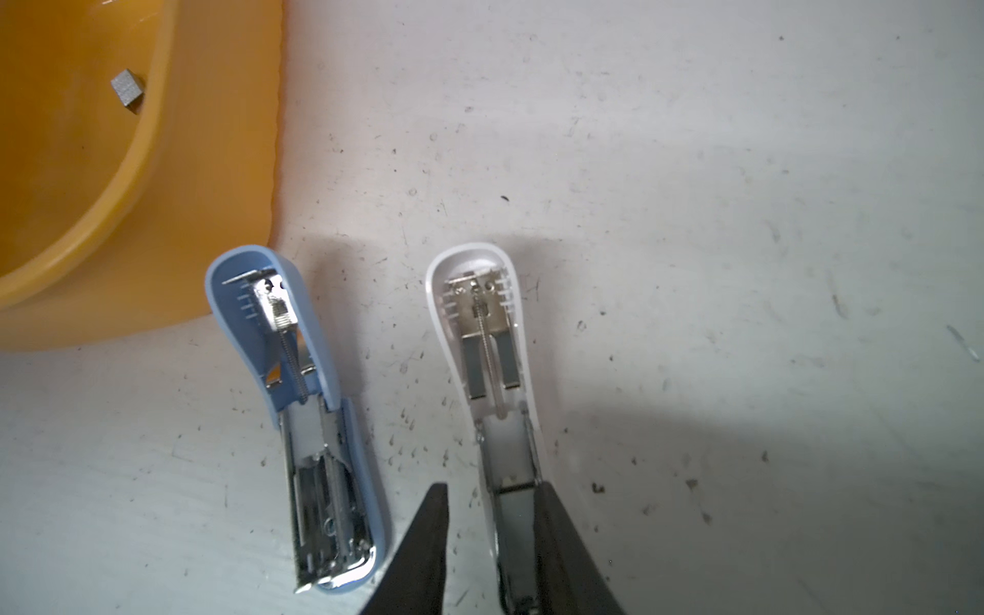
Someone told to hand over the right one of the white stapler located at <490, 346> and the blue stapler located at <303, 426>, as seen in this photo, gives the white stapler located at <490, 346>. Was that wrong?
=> no
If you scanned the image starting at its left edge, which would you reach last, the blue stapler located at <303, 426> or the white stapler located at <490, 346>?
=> the white stapler
